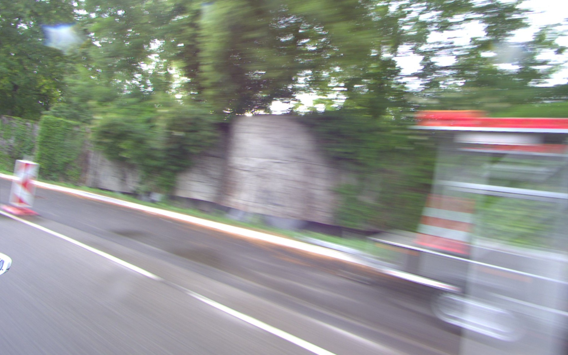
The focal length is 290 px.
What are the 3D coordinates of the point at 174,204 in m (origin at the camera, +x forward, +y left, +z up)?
(11.81, 4.49, -0.76)

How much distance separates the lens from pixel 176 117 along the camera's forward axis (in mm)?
10586

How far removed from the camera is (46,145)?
1845 cm

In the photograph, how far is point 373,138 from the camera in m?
10.3

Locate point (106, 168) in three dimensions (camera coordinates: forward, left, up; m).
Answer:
(17.19, 10.53, 0.96)

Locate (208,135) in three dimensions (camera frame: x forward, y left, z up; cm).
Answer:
(1115, 292, 182)

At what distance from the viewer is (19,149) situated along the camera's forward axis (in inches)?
820

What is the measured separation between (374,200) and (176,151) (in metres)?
8.02

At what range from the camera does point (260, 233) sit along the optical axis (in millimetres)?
7825

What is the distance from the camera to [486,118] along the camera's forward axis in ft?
11.7

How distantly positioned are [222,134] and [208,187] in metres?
2.32

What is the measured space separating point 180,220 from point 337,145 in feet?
18.2

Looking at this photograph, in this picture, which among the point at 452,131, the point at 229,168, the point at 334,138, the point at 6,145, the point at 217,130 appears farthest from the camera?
the point at 6,145

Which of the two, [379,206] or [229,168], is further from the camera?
[229,168]

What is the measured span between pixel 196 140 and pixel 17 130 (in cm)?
1817

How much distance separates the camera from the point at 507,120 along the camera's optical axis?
345cm

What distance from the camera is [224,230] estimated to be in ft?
27.5

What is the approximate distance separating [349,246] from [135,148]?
9532mm

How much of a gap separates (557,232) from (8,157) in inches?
1126

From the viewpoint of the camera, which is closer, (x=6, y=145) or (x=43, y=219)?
(x=43, y=219)

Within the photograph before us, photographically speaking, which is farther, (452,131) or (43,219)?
(43,219)

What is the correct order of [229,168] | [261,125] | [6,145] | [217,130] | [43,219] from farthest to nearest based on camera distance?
[6,145] > [217,130] > [229,168] > [261,125] > [43,219]

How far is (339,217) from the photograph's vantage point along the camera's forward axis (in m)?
10.4
